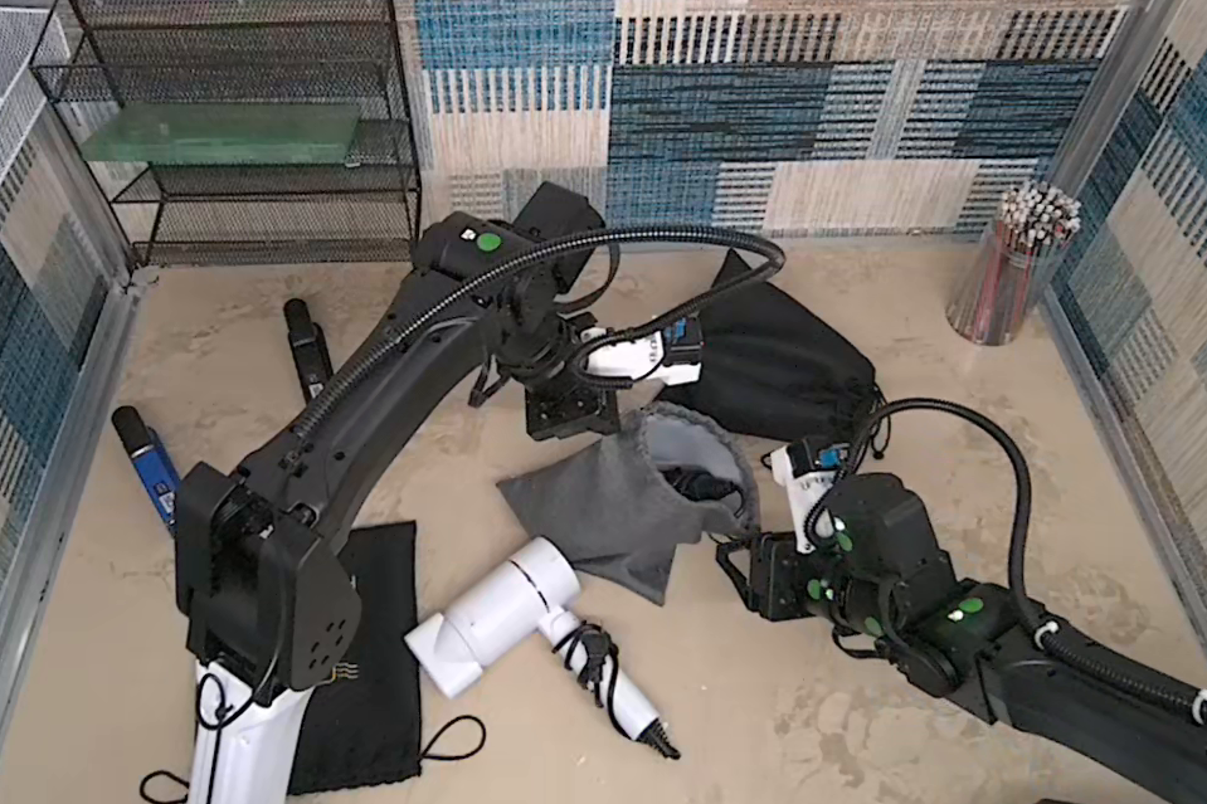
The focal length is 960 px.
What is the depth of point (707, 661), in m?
0.892
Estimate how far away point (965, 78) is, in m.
1.096
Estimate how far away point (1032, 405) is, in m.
1.090
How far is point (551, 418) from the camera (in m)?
0.744
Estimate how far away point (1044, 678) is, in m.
0.569
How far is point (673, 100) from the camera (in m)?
1.114
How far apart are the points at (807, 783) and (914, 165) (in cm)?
74.2
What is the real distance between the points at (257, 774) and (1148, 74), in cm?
109.9
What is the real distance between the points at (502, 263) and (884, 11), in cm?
65.3
